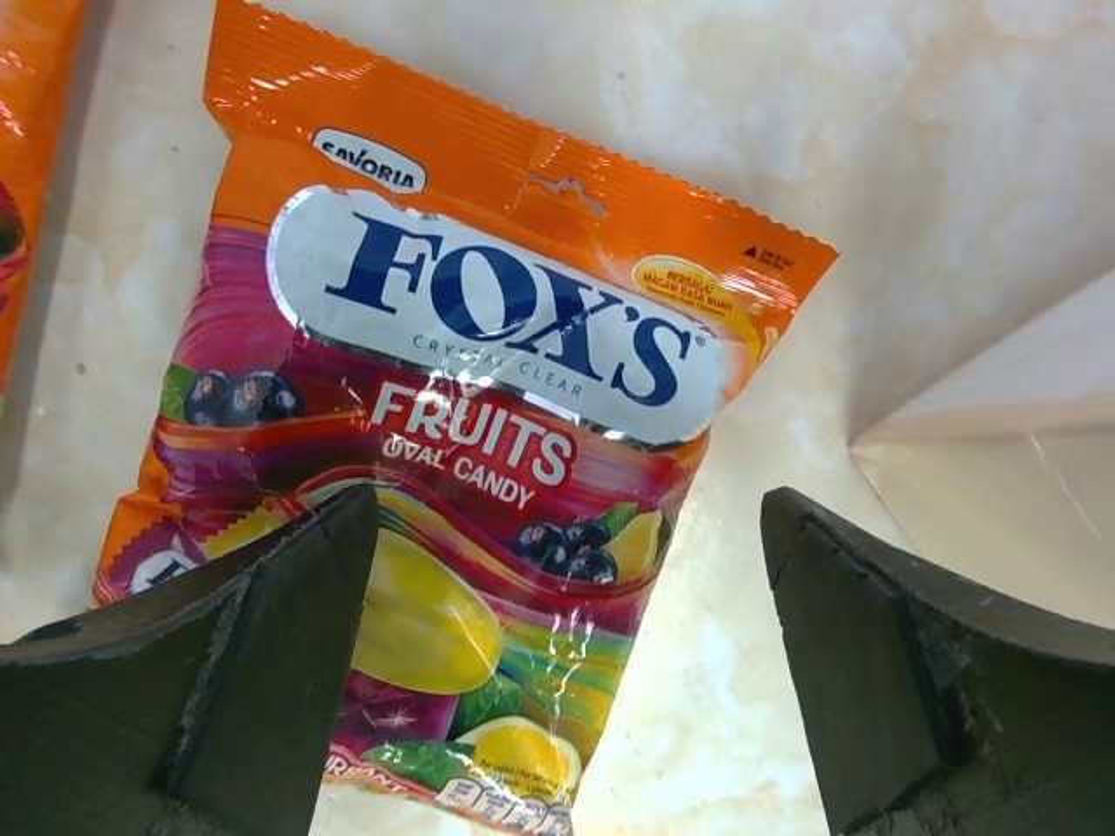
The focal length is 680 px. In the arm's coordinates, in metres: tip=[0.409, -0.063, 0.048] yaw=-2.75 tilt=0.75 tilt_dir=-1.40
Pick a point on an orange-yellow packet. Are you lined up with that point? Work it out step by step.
Orange-yellow packet: at (462, 436)
Spot straight below the gripper: (570, 506)
Offset right in the picture ≈ -0.024 m
Offset up in the picture ≈ 0.016 m
Picture right, in the arm's axes = (cos(yaw), sin(yaw)) = (cos(-2.75), sin(-2.75)) = (-0.924, -0.382)
Picture up, in the arm's axes = (-sin(yaw), cos(yaw)) = (0.382, -0.924)
Move = offset right * picture right + offset up * picture up = -0.024 * (-0.924, -0.382) + 0.016 * (0.382, -0.924) = (0.028, -0.006) m
New position = tip + move = (0.409, -0.063) + (0.028, -0.006) = (0.437, -0.069) m
Length of the move = sqrt(0.028^2 + (-0.006)^2) = 0.029 m
Lined up (within 0.02 m)? 0.029 >= 0.02, so no
